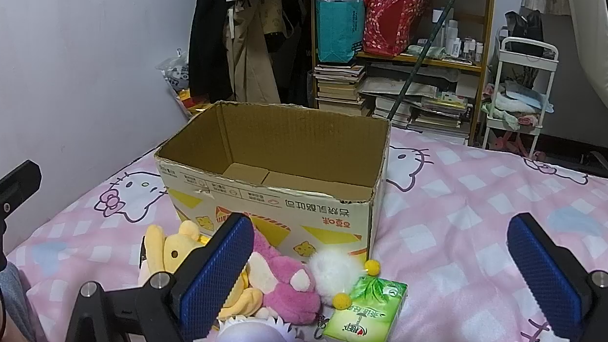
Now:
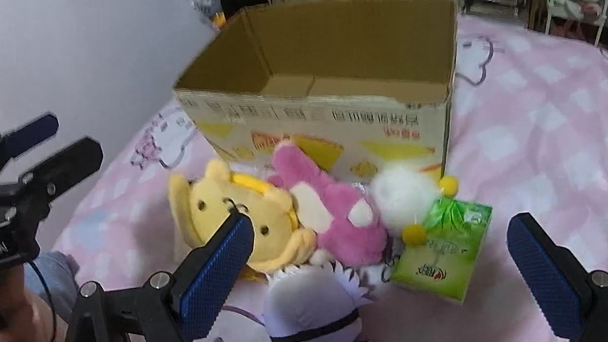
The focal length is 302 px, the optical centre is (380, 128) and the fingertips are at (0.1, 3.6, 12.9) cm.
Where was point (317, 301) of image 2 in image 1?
out of view
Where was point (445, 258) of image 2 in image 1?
[366, 320]
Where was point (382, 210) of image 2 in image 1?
[317, 280]
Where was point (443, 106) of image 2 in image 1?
[367, 203]
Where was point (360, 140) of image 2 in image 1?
[304, 224]
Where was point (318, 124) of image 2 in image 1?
[272, 208]
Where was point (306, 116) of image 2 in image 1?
[264, 201]
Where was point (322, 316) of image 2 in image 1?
out of view
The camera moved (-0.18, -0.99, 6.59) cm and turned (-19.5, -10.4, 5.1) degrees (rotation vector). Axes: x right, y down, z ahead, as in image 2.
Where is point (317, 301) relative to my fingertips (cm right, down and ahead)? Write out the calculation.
In image 1: out of view, so can't triangulate
Depth by eye ≈ 16.4 cm
Right of the camera ≈ -4.0 cm
Down from the camera ≈ 10.9 cm
From the fingertips = (right, down, depth) − fingertips = (-4.0, 10.9, 16.4) − (0.1, 3.6, 12.9) = (-4.1, 7.3, 3.5) cm
Would closing now pinch that exact spot? no
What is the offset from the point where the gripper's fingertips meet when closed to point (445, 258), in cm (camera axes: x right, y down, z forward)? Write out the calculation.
In image 1: (366, 320)
Lens distortion: too large to triangulate
Depth by eye ≈ 18.8 cm
Right of the camera ≈ 4.4 cm
Down from the camera ≈ 8.8 cm
From the fingertips = (right, down, depth) − fingertips = (4.4, 8.8, 18.8) − (0.1, 3.6, 12.9) = (4.3, 5.2, 5.9) cm
Would closing now pinch that exact spot? no
